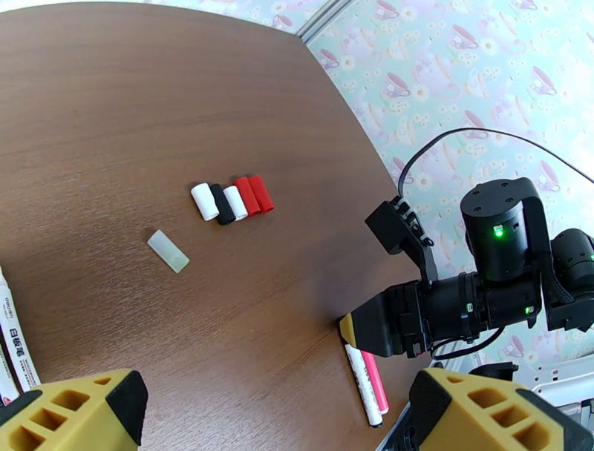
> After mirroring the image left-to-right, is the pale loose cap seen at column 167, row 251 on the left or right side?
right
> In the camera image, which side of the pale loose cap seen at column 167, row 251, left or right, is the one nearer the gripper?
right
